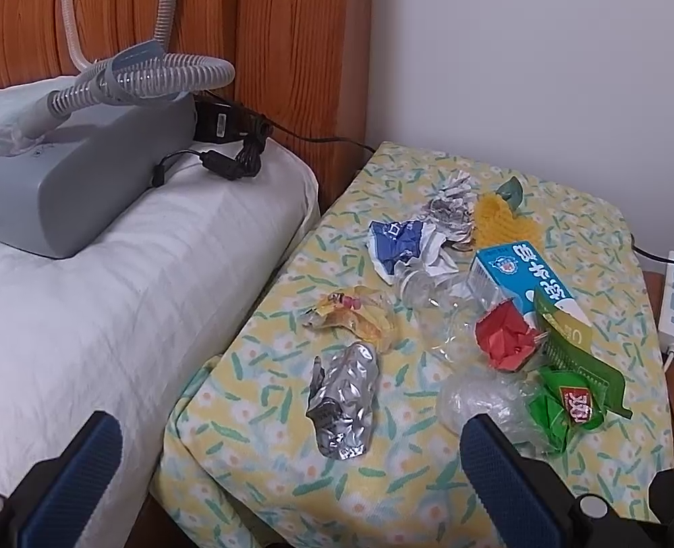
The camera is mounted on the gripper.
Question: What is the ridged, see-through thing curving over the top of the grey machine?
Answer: A flexible hose

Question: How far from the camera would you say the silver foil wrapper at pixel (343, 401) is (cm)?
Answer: 23.7 centimetres

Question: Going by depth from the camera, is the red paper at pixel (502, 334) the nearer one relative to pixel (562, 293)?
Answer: Yes

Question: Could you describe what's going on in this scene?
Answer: A bed with white bedding stands beside a table draped in a floral cloth, which is strewn with crumpled wrappers, foil, clear plastic and a small carton. A grey machine with a hose rests on the bed. Two dark gripper jaws reach in from the bottom of the view.

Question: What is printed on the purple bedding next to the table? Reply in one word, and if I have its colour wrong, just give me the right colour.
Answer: White

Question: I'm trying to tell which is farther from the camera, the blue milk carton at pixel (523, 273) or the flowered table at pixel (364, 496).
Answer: The blue milk carton

